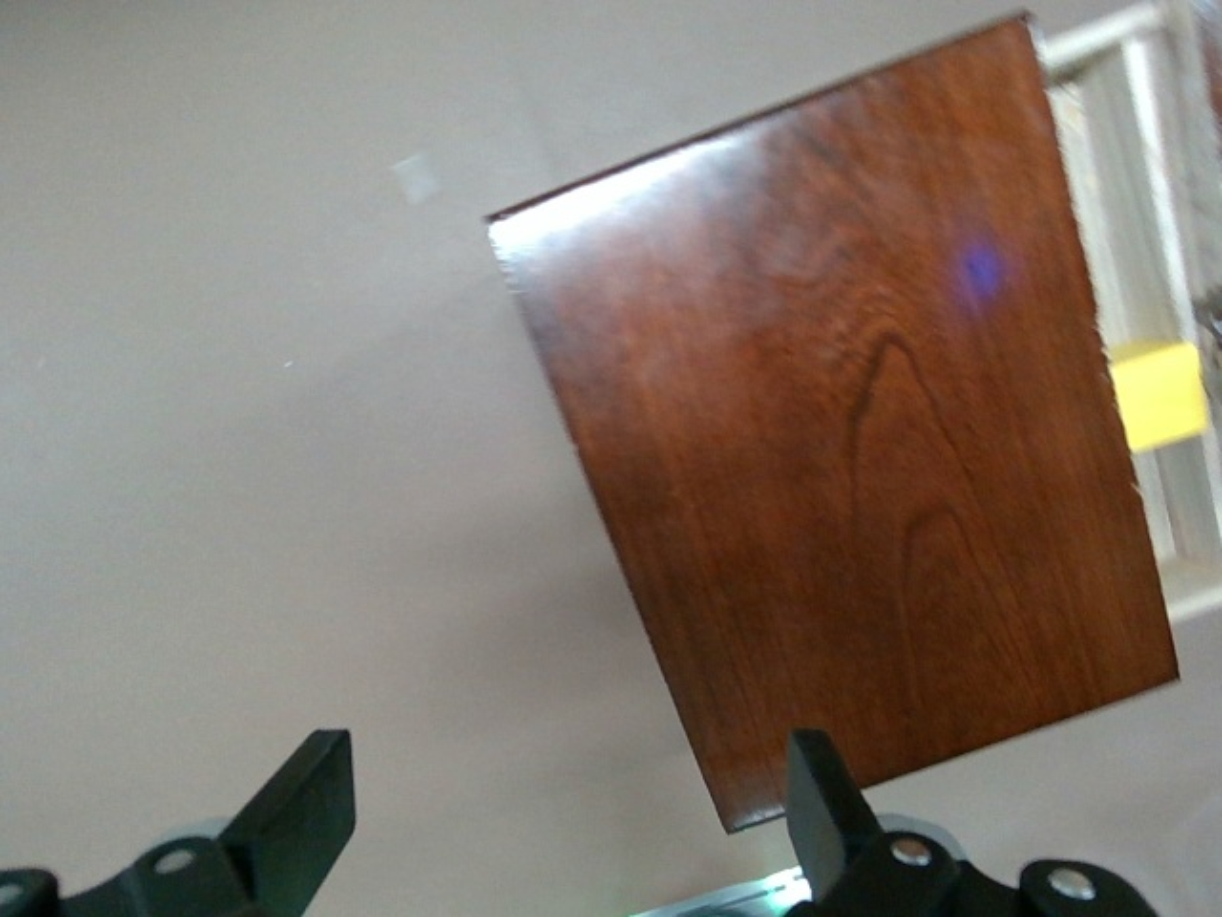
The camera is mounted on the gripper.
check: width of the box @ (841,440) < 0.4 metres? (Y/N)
Y.

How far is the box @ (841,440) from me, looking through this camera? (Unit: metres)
0.358

